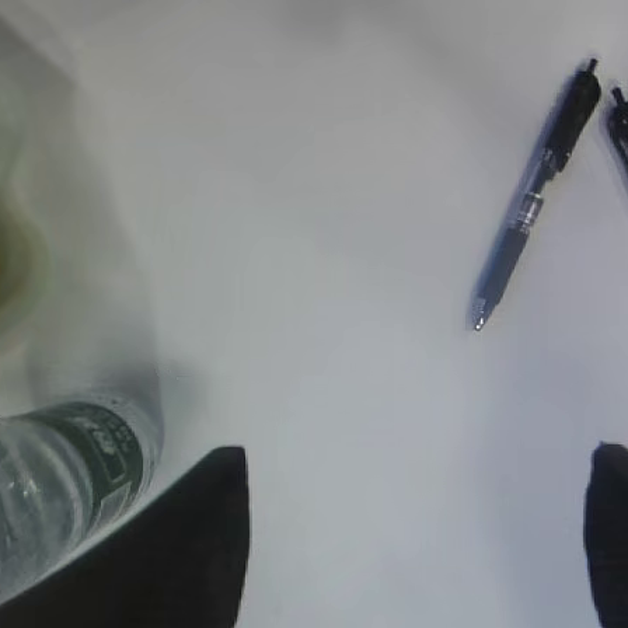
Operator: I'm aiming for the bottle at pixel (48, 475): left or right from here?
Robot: I'd say left.
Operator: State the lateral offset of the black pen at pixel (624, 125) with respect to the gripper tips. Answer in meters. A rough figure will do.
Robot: I'd say 0.10 meters to the right.
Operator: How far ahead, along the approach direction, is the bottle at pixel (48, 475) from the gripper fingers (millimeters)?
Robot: Around 101 millimeters forward.
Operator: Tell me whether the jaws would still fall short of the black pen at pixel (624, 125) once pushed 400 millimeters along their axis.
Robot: no
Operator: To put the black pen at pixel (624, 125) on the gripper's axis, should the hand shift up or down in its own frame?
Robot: Move up.
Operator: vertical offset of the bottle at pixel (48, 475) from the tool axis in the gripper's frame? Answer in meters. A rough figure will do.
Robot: Move 0.06 meters down.
